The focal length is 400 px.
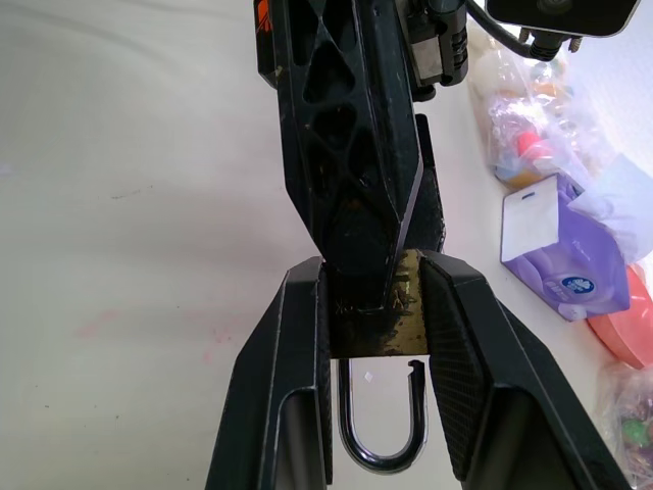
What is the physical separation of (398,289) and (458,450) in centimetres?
3.4

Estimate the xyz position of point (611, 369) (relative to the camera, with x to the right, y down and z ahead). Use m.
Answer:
(0.284, 0.122, 0.386)

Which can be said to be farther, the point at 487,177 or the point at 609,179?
the point at 487,177

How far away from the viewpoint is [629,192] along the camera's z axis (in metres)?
0.345

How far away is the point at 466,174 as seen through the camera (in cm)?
40.7

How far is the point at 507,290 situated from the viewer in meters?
0.371

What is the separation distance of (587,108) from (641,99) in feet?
0.527

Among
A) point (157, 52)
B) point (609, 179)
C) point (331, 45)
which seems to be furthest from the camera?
point (609, 179)

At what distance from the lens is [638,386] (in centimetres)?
35.6

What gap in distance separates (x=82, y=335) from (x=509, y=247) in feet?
1.153

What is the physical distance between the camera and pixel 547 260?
1.152 ft

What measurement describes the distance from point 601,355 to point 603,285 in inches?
3.75

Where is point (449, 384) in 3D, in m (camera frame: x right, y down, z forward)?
(0.024, 0.026, 0.074)

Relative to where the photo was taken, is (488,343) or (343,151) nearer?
(488,343)

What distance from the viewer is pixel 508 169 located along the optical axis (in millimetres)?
415

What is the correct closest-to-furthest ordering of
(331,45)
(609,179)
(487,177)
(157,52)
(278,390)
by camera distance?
(278,390), (331,45), (157,52), (609,179), (487,177)

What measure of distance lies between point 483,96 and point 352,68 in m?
0.419

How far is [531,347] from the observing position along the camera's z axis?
2.49 inches

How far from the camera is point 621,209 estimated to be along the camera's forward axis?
35.3 centimetres

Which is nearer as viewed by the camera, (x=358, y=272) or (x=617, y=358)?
(x=358, y=272)

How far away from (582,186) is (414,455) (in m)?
0.363

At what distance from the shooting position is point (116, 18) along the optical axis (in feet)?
0.735

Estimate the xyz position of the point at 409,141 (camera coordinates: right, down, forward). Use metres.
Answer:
(0.020, -0.023, 0.089)
